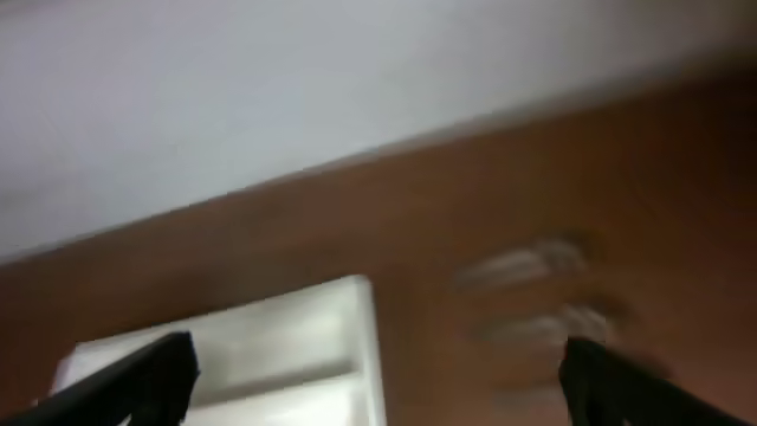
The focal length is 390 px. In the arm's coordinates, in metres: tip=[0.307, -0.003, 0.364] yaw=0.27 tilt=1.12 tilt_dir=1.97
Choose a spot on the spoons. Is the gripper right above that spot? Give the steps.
Spoons: at (521, 260)
Where the gripper would land: below the picture
Offset right in the picture ≈ 0.100 m
Offset up in the picture ≈ 0.233 m
Picture right, in the arm's axes = (cos(yaw), sin(yaw)) = (cos(0.27), sin(0.27)) = (0.964, 0.267)
Picture up, in the arm's axes = (-sin(yaw), cos(yaw)) = (-0.267, 0.964)
Move = offset right · picture right + offset up · picture up = 0.100 · (0.964, 0.267) + 0.233 · (-0.267, 0.964) = (0.034, 0.251) m
Target = tip + move = (0.307, -0.003) + (0.034, 0.251) = (0.341, 0.248) m
Distance to move = √(0.034² + 0.251²) = 0.253 m
Lined up (within 0.02 m)? 0.253 ≥ 0.02, so no
